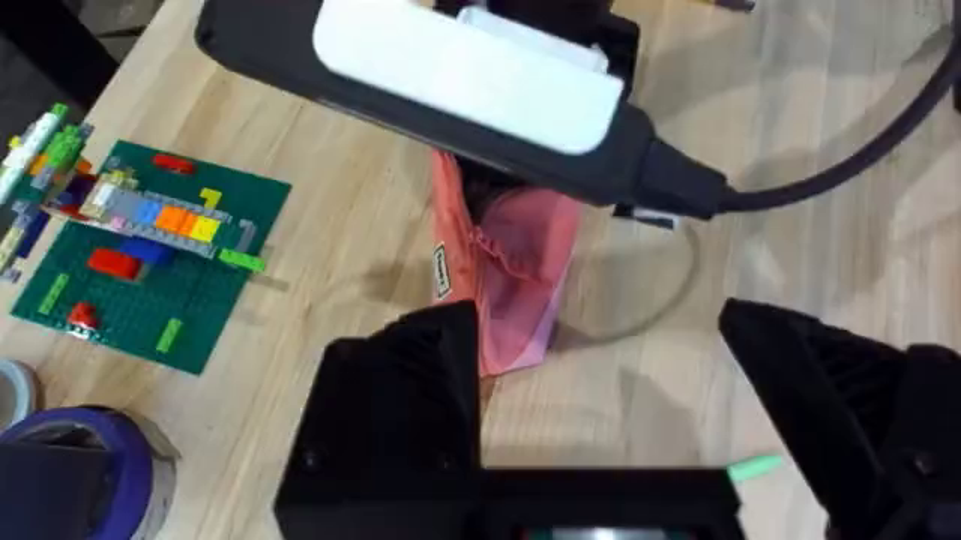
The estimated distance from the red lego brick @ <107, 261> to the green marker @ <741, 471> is 45.9cm.
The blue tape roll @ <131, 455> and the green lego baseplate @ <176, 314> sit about 11.0cm from each other.
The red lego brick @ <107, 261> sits 39.6cm from the camera.
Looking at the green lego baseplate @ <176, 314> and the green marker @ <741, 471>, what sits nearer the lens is the green marker.
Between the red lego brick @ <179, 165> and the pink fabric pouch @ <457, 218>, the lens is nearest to the pink fabric pouch.
